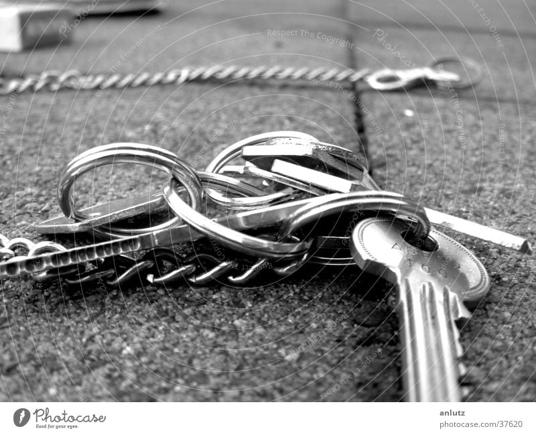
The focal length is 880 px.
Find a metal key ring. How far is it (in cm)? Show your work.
Location: (360, 205)
Endpoints: (281, 225), (423, 209)
Size in pixels = √((423 - 281)² + (225 - 209)²) = 143 px
True size ≈ 2.3 cm
Depth = focal length · true size / size in pixels = 880 · 2.3 / 143 = 14.2 cm
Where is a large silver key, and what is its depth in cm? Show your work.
Location: (425, 300)
Endpoints: (400, 221), (453, 401)
Size in pixels = √((453 - 400)² + (401 - 221)²) = 188 px
True size ≈ 3.0 cm
Depth = focal length · true size / size in pixels = 880 · 3.0 / 188 = 14.0 cm
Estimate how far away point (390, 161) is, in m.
0.21
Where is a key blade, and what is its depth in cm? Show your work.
Location: (102, 214)
Endpoints: (37, 230), (164, 200)
Size in pixels = √((164 - 37)² + (230 - 200)²) = 130 px
True size ≈ 2.4 cm
Depth = focal length · true size / size in pixels = 880 · 2.4 / 130 = 16.2 cm
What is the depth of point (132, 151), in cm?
14.6
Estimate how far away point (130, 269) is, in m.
0.15
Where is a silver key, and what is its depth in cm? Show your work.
Location: (432, 213)
Endpoints: (269, 161), (530, 247)
Size in pixels = √((530 - 269)² + (247 - 161)²) = 275 px
True size ≈ 4.8 cm
Depth = focal length · true size / size in pixels = 880 · 4.8 / 275 = 15.4 cm
